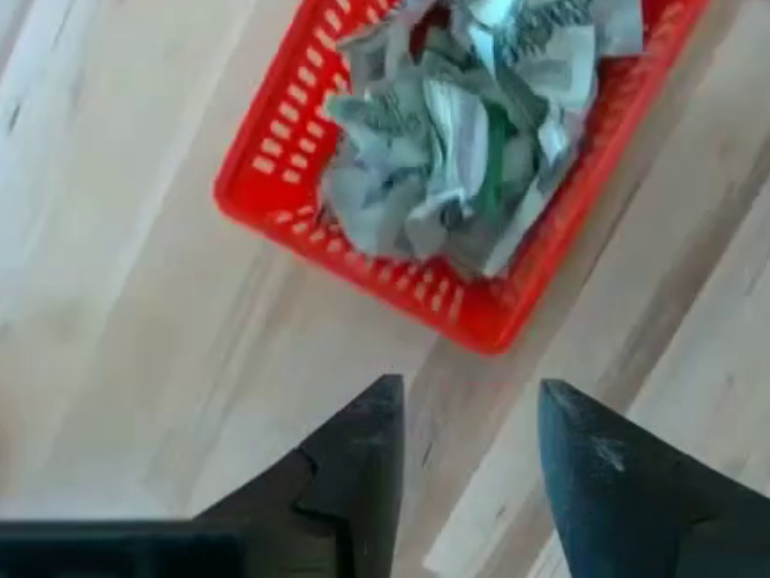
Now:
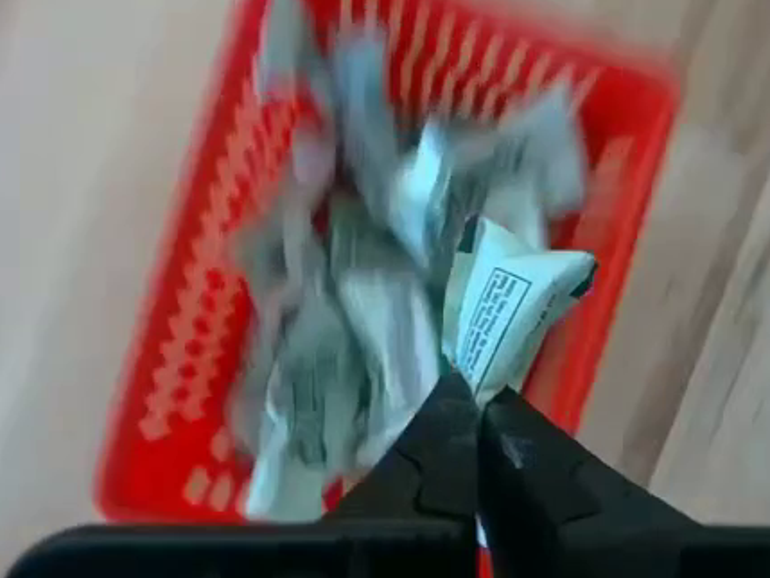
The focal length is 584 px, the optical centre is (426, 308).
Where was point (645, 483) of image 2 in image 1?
[676, 324]
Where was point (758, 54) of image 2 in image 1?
out of view
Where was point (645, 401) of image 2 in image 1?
[687, 249]
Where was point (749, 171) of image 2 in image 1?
out of view
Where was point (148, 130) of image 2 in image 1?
out of view
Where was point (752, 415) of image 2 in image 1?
out of view
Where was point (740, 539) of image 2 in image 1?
on the gripper
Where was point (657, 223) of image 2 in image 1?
[724, 88]
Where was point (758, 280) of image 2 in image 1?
out of view
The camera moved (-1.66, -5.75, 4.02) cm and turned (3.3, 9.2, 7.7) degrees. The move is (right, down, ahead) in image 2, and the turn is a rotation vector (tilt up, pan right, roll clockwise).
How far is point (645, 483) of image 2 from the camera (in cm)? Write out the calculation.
Match in image 1: (676, 324)
Lens distortion: small
With the camera's turn undone = (676, 324) rotated by (-3.3, -9.2, -7.7) degrees = (574, 330)
Shift in y = 330 − 483 = -153 px
Pixels from centre = 330 − 308 = 22 px
Depth = (focal length × move down − pixels from centre × move ahead) ÷ shift = (584 × (-5.75) − 22 × 4.02) ÷ (-153) = (-3358 − 88.44) ÷ (-153) = -3446.44 ÷ (-153) = 22.5 cm
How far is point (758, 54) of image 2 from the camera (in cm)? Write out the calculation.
Match in image 1: out of view, so can't triangulate
Depth by eye ≈ 22.1 cm
